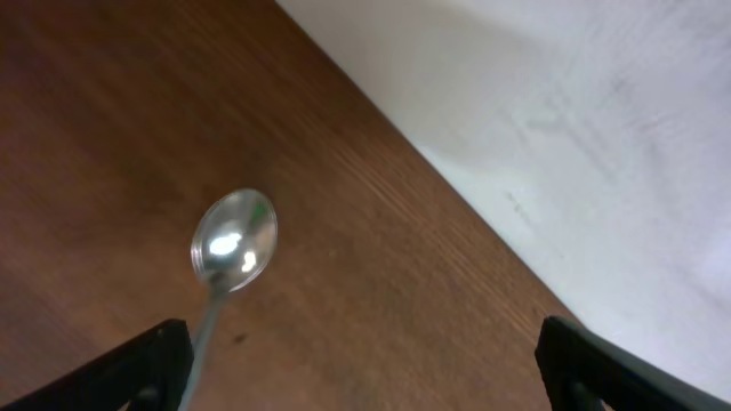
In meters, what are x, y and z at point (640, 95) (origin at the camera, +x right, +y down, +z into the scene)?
(0.073, -0.030, 0.098)

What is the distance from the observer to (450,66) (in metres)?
0.133

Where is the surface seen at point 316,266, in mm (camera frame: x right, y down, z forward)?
(-21, 25, 156)

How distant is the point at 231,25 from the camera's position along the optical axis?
0.530ft

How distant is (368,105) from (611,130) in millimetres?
103

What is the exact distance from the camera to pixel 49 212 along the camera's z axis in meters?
0.128

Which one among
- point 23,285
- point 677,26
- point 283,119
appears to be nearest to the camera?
point 677,26

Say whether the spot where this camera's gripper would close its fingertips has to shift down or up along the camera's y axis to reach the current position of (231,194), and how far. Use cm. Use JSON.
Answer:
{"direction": "up", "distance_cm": 3.8}

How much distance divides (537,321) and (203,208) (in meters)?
0.169

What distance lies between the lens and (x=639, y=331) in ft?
0.563

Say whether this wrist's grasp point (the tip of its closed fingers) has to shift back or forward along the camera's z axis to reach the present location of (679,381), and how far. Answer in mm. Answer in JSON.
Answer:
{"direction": "back", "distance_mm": 34}

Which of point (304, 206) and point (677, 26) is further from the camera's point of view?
point (304, 206)

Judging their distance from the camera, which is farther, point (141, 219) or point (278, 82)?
point (278, 82)

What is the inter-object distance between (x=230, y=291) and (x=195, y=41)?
10.5 cm

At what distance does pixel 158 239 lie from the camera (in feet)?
0.452

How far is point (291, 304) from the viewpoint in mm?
150

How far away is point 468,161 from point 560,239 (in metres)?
0.052

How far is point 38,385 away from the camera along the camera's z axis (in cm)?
11.9

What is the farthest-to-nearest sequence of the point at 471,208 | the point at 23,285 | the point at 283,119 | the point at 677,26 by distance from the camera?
1. the point at 471,208
2. the point at 283,119
3. the point at 23,285
4. the point at 677,26

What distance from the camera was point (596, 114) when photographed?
0.360ft

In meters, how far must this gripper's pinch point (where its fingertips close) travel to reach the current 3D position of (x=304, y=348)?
0.063

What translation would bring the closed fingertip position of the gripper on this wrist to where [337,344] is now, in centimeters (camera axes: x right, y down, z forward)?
(-1.1, 2.4, 5.8)

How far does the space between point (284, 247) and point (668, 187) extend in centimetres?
13.4

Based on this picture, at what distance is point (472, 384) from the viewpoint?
17.2cm

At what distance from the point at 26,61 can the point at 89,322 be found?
9.7 centimetres

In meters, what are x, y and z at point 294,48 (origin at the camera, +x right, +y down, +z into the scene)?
(-0.033, -0.073, 0.170)
